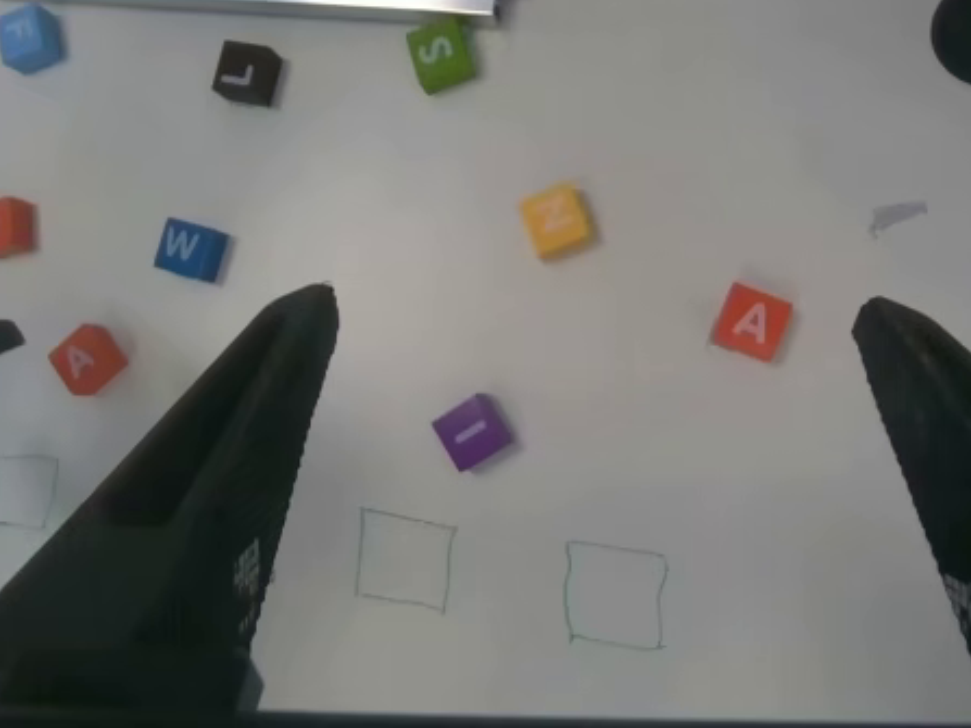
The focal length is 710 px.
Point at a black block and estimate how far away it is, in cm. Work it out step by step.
Location: (242, 72)
Endpoints: (218, 66), (279, 82)
Size in the image = sqrt((279 - 218)^2 + (82 - 66)^2) = 63 px
True size: about 3.4 cm
Depth = focal length * true size / size in the image = 710 * 3.4 / 63 = 38.3 cm
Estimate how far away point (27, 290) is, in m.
0.419
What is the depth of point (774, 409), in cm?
34.7
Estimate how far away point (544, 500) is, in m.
0.361
